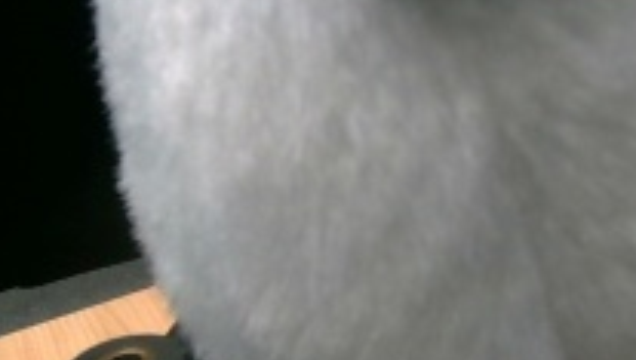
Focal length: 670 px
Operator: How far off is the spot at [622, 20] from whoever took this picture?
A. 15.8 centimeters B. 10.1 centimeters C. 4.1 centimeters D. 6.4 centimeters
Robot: C
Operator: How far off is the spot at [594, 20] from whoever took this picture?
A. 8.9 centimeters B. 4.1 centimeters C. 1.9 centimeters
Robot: B
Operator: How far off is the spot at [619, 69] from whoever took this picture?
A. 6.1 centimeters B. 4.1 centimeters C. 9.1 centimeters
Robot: B
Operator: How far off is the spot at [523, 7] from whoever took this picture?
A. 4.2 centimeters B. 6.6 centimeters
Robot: A
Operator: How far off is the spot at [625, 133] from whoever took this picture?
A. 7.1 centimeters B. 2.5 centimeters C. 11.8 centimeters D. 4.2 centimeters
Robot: D
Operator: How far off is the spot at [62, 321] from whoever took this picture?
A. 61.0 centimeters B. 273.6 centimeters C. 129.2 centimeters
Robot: A
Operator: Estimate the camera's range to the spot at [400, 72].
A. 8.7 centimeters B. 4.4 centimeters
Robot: B
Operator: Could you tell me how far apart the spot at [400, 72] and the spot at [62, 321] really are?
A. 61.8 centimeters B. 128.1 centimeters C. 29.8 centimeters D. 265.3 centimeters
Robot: A
